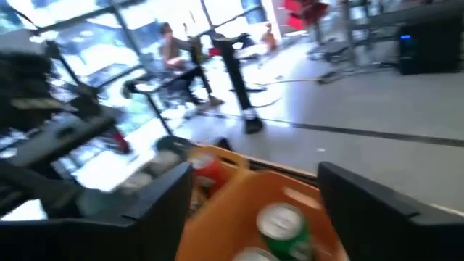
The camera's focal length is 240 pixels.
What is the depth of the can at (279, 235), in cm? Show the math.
Real size ≈ 5.6 cm
Opposite edges: (265, 241), (307, 226)
Size in pixels = sqrt((307 - 265)^2 + (241 - 226)^2) = 45 px
Distance from the camera = focal length * real size / size in pixels = 240 * 5.6 / 45 = 29.9 cm
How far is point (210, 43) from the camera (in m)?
2.954
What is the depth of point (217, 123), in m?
2.945
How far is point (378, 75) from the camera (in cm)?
255.7
